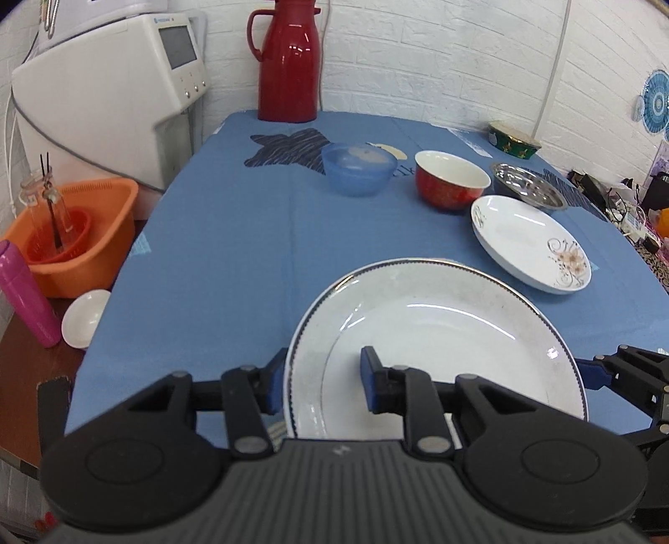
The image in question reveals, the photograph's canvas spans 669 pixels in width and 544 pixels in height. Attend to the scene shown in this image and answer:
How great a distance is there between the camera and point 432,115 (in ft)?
2.476

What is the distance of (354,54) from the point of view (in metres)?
0.622

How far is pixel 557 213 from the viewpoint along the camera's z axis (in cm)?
47.8

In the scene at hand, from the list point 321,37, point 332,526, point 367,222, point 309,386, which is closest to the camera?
point 332,526

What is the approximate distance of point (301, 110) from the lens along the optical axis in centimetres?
61.1

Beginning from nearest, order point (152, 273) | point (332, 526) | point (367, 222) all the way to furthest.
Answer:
point (332, 526), point (152, 273), point (367, 222)

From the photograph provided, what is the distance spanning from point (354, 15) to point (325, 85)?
0.205m

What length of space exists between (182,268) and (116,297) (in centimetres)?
7.4

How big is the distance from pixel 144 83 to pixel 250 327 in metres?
0.517

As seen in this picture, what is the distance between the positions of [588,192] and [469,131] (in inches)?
19.86

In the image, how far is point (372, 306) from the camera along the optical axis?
0.611 ft

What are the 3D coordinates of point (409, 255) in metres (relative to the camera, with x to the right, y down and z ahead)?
(0.068, -0.023, 0.325)

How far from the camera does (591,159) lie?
85.7cm

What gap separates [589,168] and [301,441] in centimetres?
135.3

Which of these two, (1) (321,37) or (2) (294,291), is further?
(1) (321,37)

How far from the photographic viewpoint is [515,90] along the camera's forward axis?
69.3 centimetres

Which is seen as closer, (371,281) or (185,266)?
(371,281)

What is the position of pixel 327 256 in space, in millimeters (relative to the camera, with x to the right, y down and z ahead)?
(-18, -22, 309)

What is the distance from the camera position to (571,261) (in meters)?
0.343

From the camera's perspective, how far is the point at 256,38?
526mm

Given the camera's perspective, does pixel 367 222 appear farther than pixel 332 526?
Yes

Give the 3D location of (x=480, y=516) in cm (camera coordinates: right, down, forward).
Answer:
(2.3, 4.0, 3.8)

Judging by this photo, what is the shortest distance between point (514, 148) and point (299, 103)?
54.6 cm
